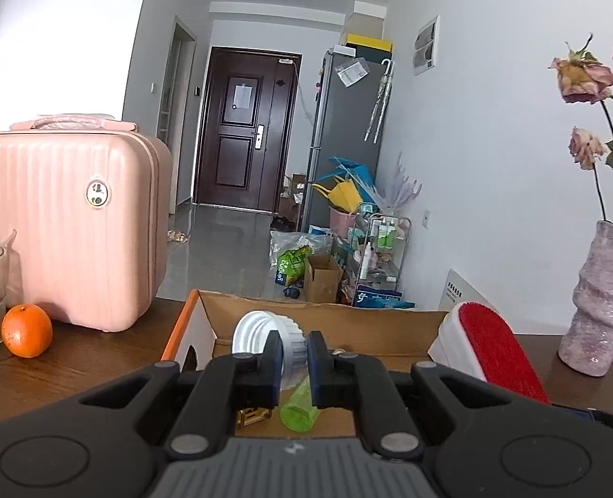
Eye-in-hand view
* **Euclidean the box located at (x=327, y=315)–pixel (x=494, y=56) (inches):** 53.4
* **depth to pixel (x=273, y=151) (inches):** 177.8
